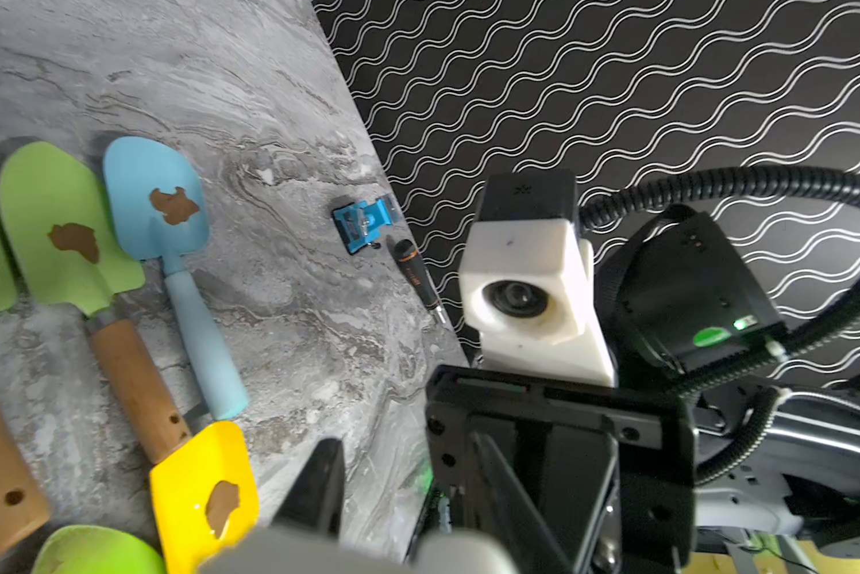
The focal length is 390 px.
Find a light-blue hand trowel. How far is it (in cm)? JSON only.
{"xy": [155, 192], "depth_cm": 29.3}
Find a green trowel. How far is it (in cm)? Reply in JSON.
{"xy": [52, 201], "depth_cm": 23.2}
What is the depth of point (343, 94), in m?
0.651
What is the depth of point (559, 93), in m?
0.604
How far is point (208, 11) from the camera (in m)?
0.426
